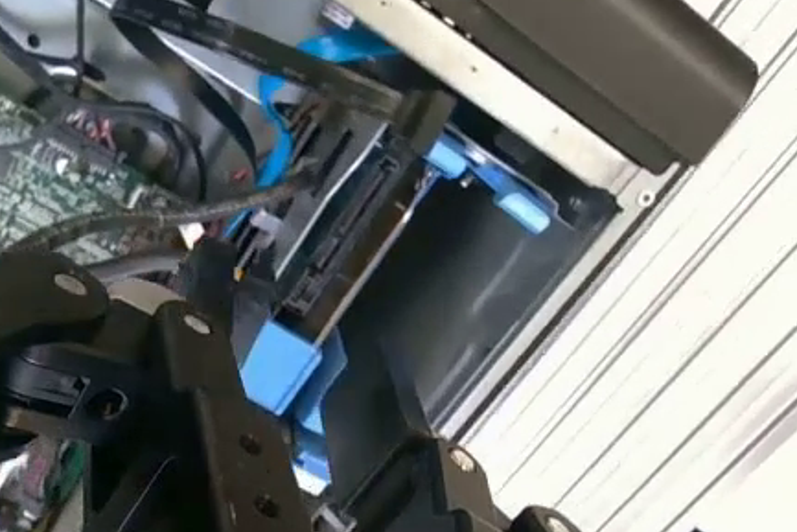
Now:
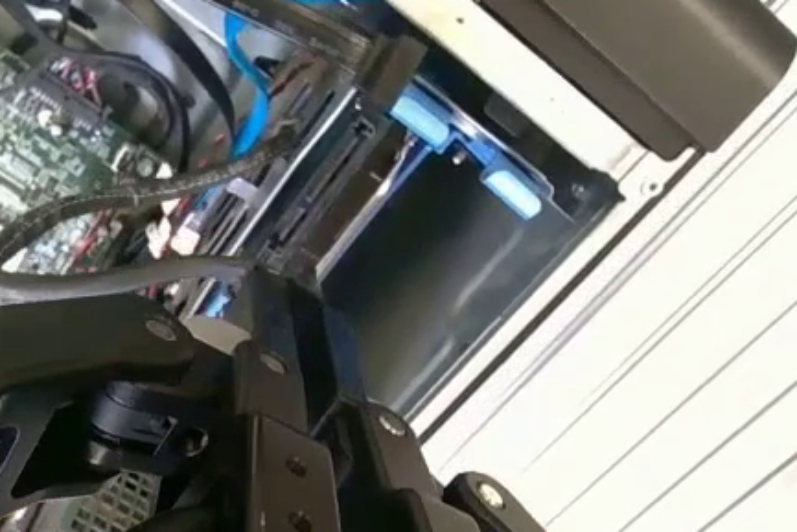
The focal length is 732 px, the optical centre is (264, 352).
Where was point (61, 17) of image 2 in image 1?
[75, 73]
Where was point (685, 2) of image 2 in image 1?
[662, 42]
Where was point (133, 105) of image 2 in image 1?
[143, 147]
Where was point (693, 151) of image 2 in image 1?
[678, 165]
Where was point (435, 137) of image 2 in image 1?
[452, 167]
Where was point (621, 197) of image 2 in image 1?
[619, 209]
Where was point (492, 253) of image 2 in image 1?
[500, 263]
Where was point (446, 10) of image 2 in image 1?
[461, 61]
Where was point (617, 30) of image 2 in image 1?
[607, 69]
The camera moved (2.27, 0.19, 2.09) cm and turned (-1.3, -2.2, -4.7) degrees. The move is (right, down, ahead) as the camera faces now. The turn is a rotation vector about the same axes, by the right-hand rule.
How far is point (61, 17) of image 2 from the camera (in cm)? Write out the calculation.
Match in image 1: (75, 73)
Lens distortion: small
With the camera's turn undone = (75, 73) rotated by (1.3, 2.2, 4.7) degrees = (127, 43)
Disparity in x = 127 - 61 = 66 px
Pixels from centre = 127 - 264 = -137 px
Depth = (focal length * move right - pixels from centre * move ahead) / disparity = (732 * 2.27 - (-137) * 2.09) / 66 = (1661.64 - (-286.33)) / 66 = 1947.97 / 66 = 29.5 cm
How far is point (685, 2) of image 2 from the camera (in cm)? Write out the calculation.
Match in image 1: (662, 42)
Lens distortion: small
With the camera's turn undone = (662, 42) rotated by (1.3, 2.2, 4.7) degrees = (729, 51)
Disparity in y = 51 - 2 = 49 px
Pixels from centre = 51 - 352 = -301 px
Depth = (focal length * move down - pixels from centre * move ahead) / disparity = (732 * 0.19 - (-301) * 2.09) / 49 = (139.08 - (-629.09)) / 49 = 768.17 / 49 = 15.7 cm
